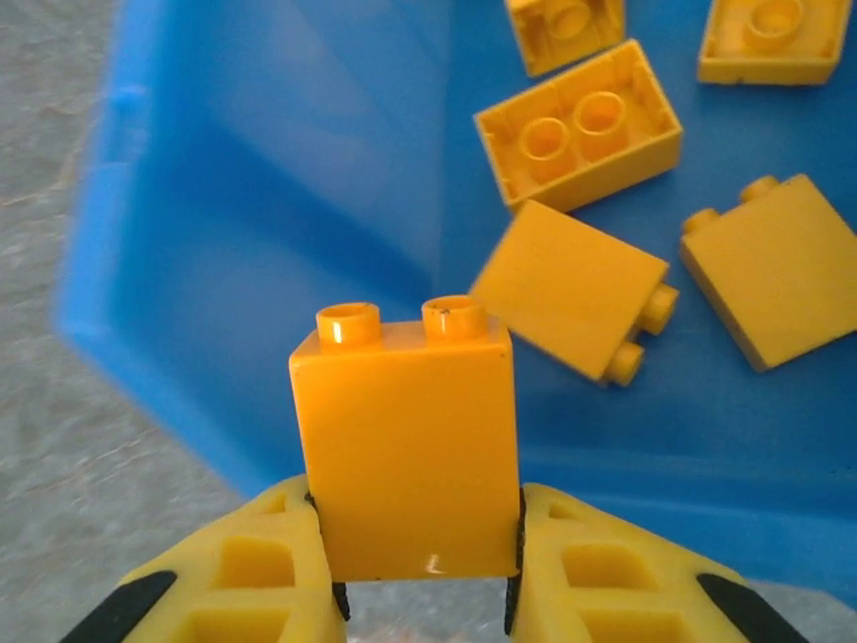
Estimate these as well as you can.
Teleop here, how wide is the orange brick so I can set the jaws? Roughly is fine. approximately 3cm
